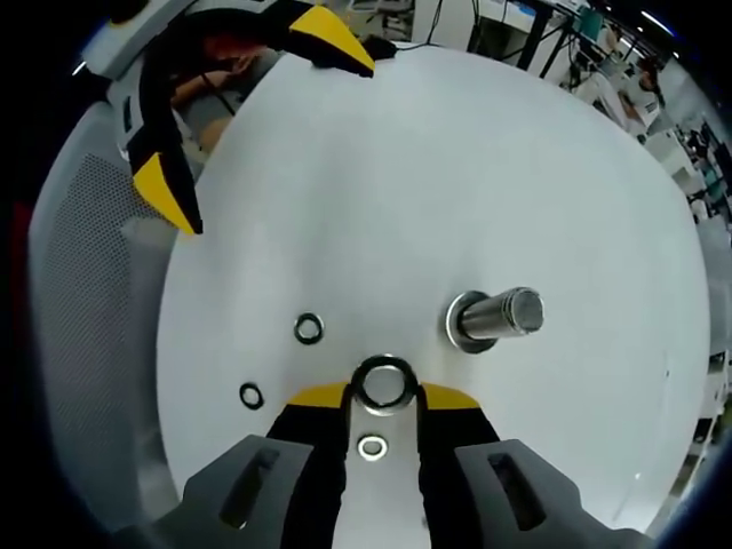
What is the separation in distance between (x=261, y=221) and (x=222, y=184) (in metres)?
0.065

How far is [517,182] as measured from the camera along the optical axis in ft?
0.541

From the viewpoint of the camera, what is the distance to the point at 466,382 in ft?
0.430

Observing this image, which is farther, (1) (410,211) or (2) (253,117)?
(2) (253,117)

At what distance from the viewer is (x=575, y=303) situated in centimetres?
14.0

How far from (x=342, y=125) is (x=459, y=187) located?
0.372 feet

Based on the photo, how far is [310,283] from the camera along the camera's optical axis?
0.481 feet

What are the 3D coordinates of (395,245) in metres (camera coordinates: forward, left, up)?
(0.152, -0.013, 0.022)

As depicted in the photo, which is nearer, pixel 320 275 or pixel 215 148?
pixel 320 275

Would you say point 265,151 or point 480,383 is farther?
point 265,151

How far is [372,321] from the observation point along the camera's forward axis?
0.462 ft

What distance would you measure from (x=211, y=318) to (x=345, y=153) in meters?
0.159

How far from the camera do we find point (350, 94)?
7.59 inches

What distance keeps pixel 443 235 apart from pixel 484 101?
187 mm

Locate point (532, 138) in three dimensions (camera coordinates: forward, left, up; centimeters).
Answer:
(18.0, -16.3, 14.5)

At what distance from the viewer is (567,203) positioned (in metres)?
0.162

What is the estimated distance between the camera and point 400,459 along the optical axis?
0.120 metres

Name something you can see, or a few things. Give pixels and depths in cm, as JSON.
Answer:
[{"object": "large bolt", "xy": [496, 317], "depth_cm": 8.7}, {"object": "large washer", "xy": [384, 383], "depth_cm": 13.2}]
